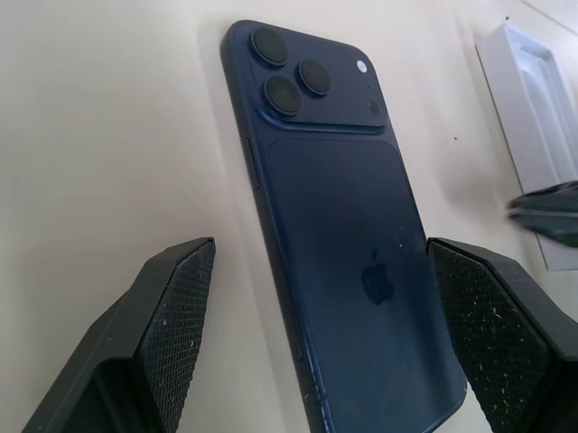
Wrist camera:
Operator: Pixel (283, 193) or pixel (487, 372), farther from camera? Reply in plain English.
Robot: Pixel (283, 193) lies farther out.
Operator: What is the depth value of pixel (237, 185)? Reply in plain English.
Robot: 11.6 cm.
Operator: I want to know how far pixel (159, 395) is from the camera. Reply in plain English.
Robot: It's roughly 6.3 cm from the lens.
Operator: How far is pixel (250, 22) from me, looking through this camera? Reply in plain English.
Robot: Estimated at 12.7 cm.
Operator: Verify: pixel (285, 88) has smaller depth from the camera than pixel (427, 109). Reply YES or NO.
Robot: YES.
